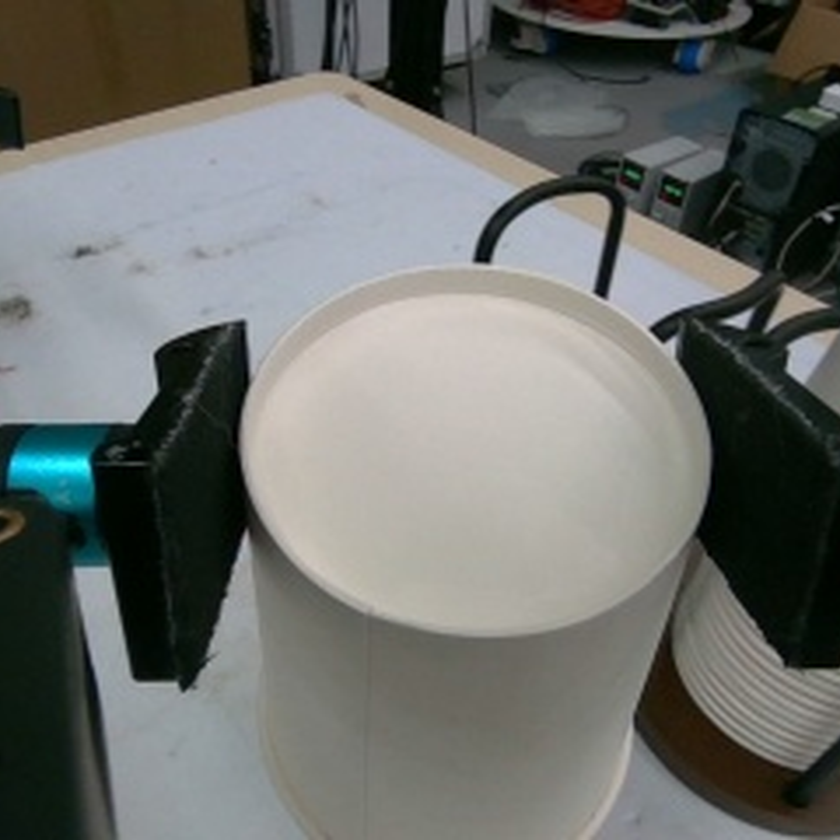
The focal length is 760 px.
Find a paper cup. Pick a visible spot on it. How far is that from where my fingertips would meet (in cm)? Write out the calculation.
Where the fingertips would meet: at (461, 463), depth ≈ 11.2 cm
Paper cup: at (477, 456), depth ≈ 8.9 cm
Ahead = object depth - fingertip depth = 8.9 - 11.2 = -2.3 cm
Right of the fingertips ≈ 0.0 cm
Down from the fingertips ≈ -0.2 cm
Total distance = √(ahead² + right² + down²) = √((-2.3)² + 0.0² + (-0.2)²) = 2.3 cm
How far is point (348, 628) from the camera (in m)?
0.081
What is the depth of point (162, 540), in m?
0.075
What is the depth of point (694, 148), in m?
1.815
